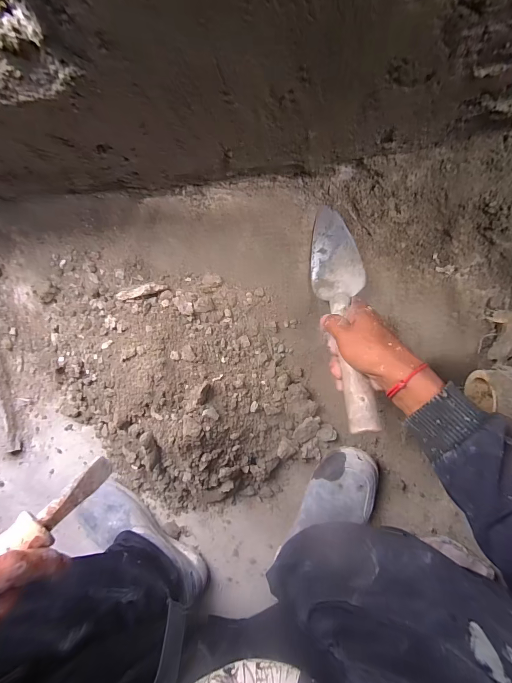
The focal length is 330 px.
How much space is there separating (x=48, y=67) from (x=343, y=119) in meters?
0.257

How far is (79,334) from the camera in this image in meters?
0.507

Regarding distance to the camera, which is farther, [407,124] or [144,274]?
[144,274]

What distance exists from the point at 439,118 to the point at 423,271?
0.204 m

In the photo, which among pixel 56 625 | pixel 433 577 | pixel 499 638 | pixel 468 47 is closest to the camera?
pixel 499 638

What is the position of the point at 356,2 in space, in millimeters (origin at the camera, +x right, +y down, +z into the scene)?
(59, -201, 202)

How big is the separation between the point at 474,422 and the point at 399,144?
32.4 centimetres

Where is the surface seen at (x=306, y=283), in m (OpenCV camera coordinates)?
(0.078, -0.088, 0.511)

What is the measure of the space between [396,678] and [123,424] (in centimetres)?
40.2

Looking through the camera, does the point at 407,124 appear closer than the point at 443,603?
No

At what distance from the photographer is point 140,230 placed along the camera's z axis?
51.5cm

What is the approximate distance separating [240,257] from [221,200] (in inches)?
3.51

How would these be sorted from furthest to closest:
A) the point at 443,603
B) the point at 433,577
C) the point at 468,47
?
the point at 468,47, the point at 433,577, the point at 443,603

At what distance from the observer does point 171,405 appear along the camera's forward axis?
431 millimetres

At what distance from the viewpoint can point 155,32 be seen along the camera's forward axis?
0.698 feet

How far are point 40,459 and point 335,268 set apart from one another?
592 millimetres

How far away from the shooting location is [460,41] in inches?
9.66

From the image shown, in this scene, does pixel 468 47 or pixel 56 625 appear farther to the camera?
pixel 56 625

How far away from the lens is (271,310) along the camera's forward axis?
0.518 metres

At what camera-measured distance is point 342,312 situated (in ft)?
1.389

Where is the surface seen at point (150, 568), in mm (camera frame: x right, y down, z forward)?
(-150, 323, 455)

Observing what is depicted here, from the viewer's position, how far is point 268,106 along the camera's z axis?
0.992 ft

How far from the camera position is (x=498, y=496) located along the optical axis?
0.936ft
